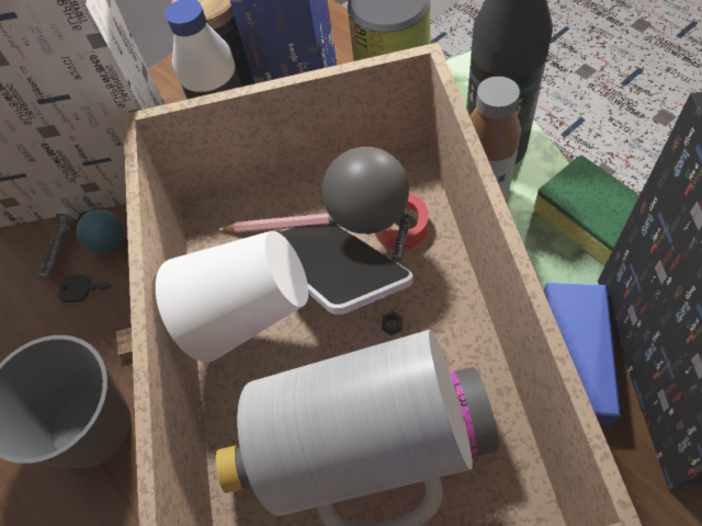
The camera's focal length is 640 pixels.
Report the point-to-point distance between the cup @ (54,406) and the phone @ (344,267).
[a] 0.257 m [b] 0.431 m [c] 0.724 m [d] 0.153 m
[a] 0.257 m
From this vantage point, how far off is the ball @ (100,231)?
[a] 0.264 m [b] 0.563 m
[b] 0.563 m
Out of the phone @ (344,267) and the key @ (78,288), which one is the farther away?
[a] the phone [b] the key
[b] the key
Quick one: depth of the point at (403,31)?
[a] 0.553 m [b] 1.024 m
[a] 0.553 m
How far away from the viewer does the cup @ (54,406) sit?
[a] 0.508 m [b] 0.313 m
[a] 0.508 m
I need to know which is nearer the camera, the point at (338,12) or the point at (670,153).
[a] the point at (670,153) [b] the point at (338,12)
[a] the point at (670,153)
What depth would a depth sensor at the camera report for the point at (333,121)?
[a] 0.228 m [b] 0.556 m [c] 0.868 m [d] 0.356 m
[b] 0.556 m
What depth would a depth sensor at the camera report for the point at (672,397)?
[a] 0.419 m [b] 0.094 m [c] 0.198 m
[a] 0.419 m
